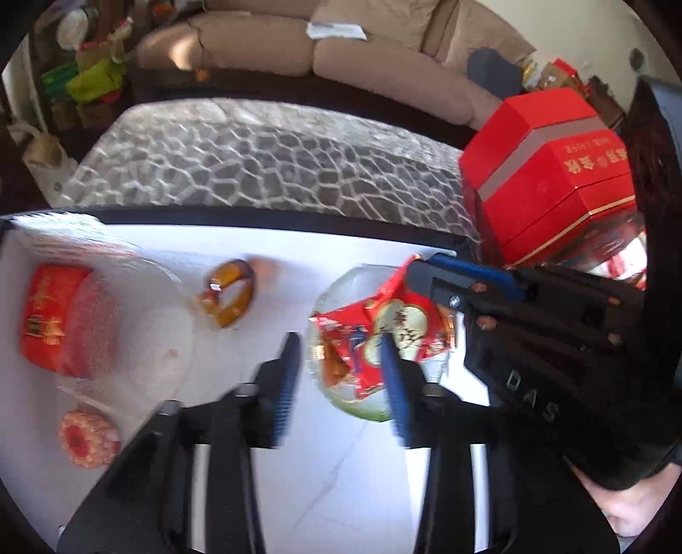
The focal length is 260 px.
[request] Taking depth into account, what's the distance between the spot at x=444, y=344 and the spot at x=420, y=391?
[reply] about 0.083 meters
[request] Please tell me the depth of the spot at x=285, y=359 as seen from the camera.
[reply] about 0.101 meters
[request] Find how much deeper the spot at x=236, y=109 is than the spot at x=180, y=365 in this image.
[reply] about 0.154 meters
[request] The spot at x=326, y=498 or the spot at x=268, y=133, farther from camera?
[reply] the spot at x=268, y=133
[request] Estimate depth: the spot at x=444, y=344.
[reply] about 0.156 meters
[request] need distance the spot at x=180, y=365 to the spot at x=326, y=498
[reply] about 0.159 meters
